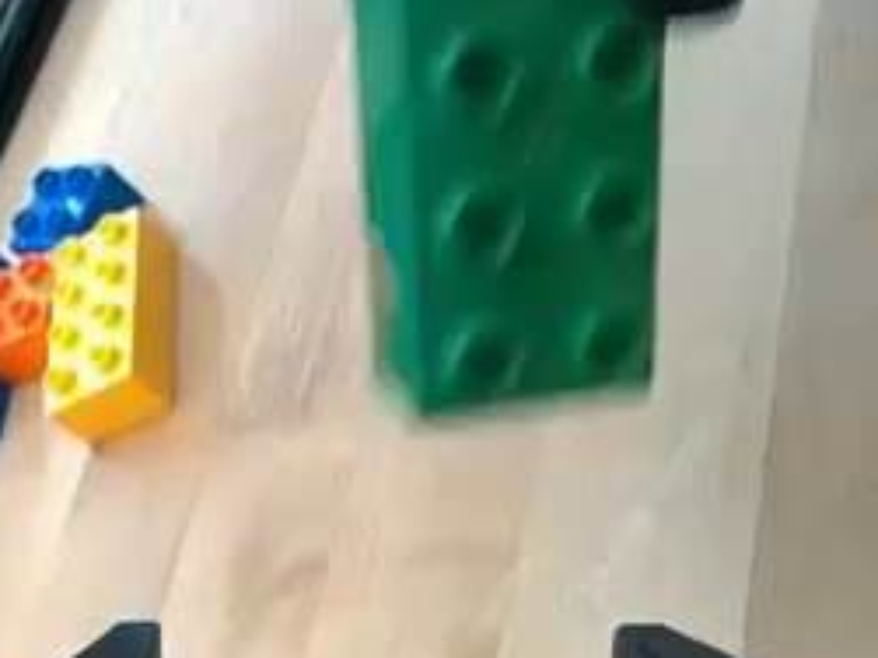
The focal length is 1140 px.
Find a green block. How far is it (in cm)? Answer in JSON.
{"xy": [508, 54], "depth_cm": 11.9}
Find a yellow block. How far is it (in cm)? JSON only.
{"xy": [113, 330], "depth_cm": 31.5}
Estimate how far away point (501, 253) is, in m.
0.126
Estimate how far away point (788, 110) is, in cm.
24.3
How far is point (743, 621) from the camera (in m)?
0.201
